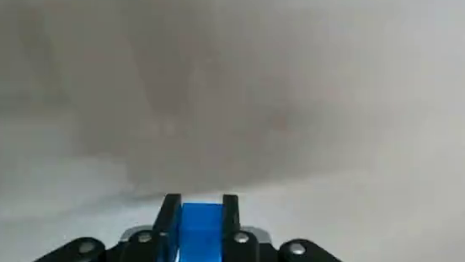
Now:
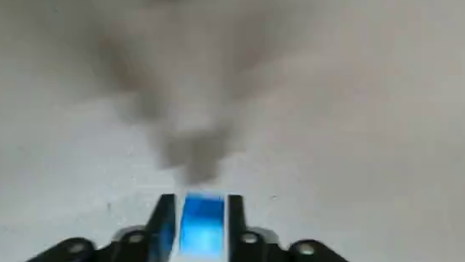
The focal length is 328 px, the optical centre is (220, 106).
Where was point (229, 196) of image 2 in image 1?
on the gripper
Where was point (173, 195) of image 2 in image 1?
on the gripper
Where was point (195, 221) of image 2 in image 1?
moved
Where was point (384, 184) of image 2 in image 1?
out of view
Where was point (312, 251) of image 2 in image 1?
on the gripper
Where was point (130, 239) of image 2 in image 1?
on the gripper
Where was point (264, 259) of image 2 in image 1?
on the gripper
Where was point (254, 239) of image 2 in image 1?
on the gripper
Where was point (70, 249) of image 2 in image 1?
on the gripper
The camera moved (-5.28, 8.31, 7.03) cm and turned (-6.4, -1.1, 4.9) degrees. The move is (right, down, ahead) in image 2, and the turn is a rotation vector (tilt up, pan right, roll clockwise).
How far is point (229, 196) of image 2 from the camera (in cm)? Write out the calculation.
Same point in image 1: it moves with the camera, so can't triangulate
Depth ≈ 14.4 cm
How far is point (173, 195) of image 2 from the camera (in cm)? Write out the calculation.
Same point in image 1: it moves with the camera, so can't triangulate
Depth ≈ 14.9 cm
